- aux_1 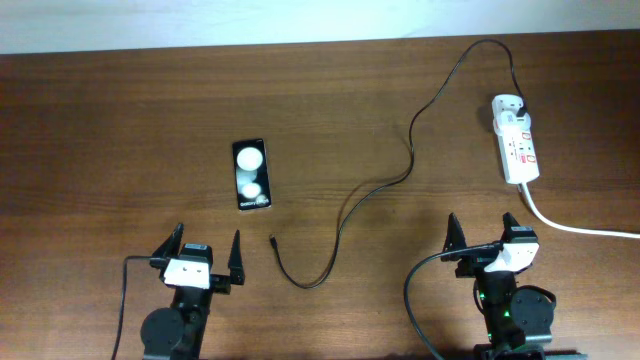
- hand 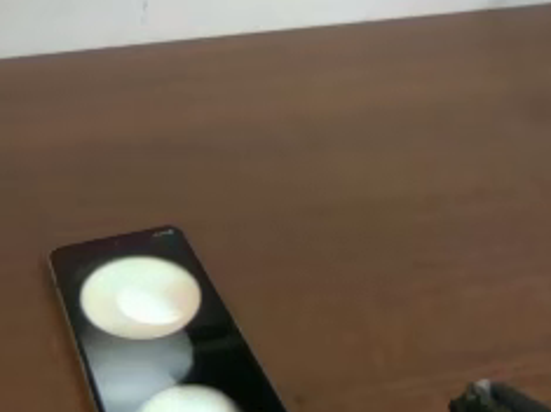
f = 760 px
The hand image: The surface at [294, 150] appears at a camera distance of 19.3 in.
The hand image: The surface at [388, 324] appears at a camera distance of 14.4 in.
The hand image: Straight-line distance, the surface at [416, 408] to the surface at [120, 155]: 9.3 in.
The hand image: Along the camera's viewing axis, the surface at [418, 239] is 16.6 in out.
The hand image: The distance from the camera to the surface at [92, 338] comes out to 13.0 in.
